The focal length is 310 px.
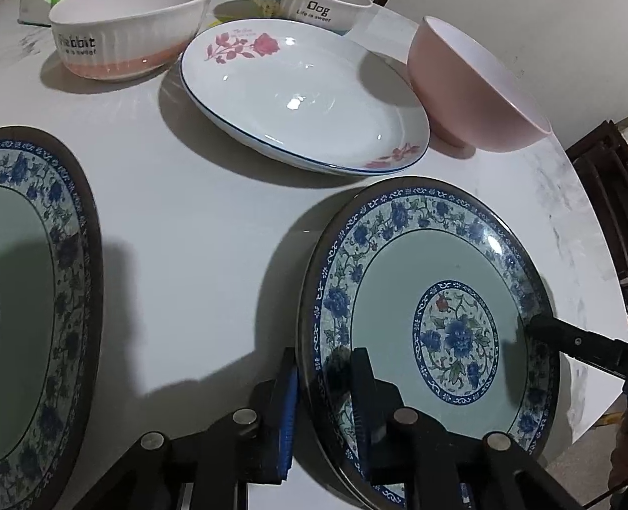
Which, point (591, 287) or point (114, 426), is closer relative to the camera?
point (114, 426)

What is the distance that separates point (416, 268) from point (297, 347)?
86 mm

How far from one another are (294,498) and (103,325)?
107 mm

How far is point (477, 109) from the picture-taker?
0.18m

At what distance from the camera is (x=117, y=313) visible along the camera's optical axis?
10.7cm

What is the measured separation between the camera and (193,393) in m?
0.11

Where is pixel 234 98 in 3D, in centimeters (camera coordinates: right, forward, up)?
(-5.3, 18.1, 10.4)

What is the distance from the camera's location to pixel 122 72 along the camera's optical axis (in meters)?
0.14

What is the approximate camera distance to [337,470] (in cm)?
9.1

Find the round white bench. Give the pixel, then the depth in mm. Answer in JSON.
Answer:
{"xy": [209, 219], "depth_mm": 140}

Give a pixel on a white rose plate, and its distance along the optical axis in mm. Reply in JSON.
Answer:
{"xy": [304, 93], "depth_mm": 208}

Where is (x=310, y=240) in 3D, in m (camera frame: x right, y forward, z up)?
(-0.002, 0.155, 0.007)

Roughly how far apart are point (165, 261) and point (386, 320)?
0.11 m

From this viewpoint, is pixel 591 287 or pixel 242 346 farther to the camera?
pixel 591 287

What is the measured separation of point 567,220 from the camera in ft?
1.09

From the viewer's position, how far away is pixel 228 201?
0.484ft

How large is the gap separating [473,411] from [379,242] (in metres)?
0.11

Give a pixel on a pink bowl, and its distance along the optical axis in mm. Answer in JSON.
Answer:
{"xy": [474, 89], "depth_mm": 173}

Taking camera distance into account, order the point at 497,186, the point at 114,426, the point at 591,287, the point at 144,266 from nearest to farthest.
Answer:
the point at 114,426
the point at 144,266
the point at 497,186
the point at 591,287

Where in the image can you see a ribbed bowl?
[128, 24]

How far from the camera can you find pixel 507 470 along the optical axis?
46mm
